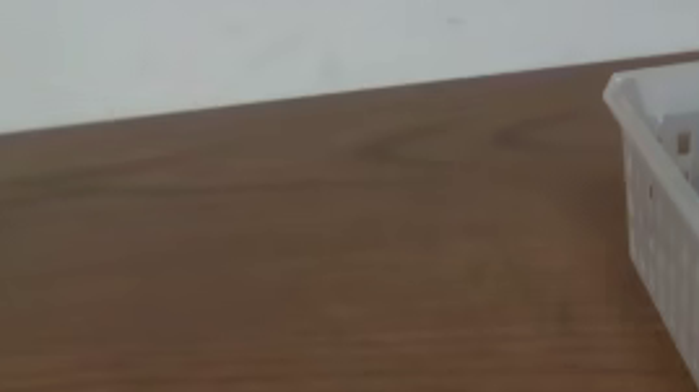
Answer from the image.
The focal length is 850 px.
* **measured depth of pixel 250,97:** 63.6cm.
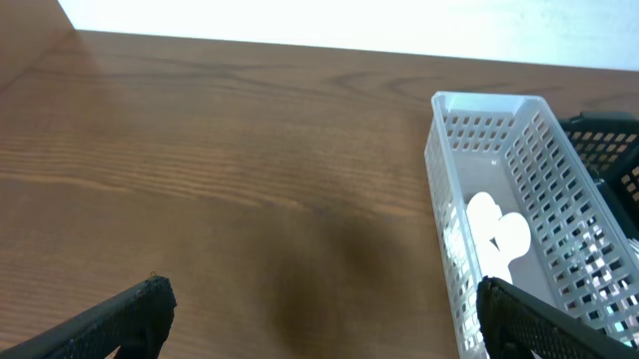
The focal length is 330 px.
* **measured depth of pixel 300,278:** 32.7cm.
